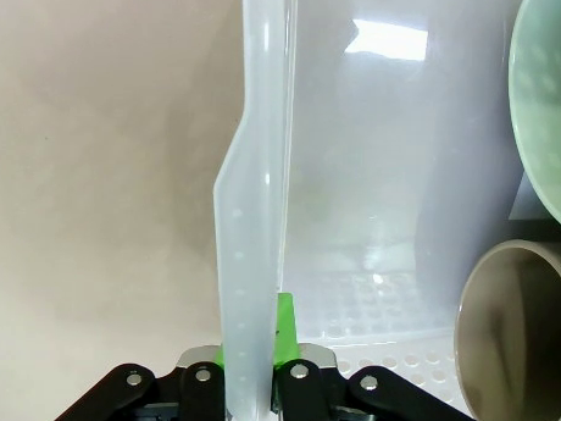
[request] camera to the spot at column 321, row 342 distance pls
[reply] Along the camera's viewing axis, the spot at column 321, row 342 is 22 cm out.
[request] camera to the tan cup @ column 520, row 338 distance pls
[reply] Along the camera's viewing axis, the tan cup @ column 520, row 338 is 19 cm out.
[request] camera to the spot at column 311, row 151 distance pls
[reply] Along the camera's viewing axis, the spot at column 311, row 151 is 16 cm out.
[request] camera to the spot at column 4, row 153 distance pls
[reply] Along the camera's viewing axis, the spot at column 4, row 153 is 15 cm out.
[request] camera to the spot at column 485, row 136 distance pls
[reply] Along the camera's viewing axis, the spot at column 485, row 136 is 16 cm out.
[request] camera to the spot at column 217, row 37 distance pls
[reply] Along the camera's viewing axis, the spot at column 217, row 37 is 14 cm out.
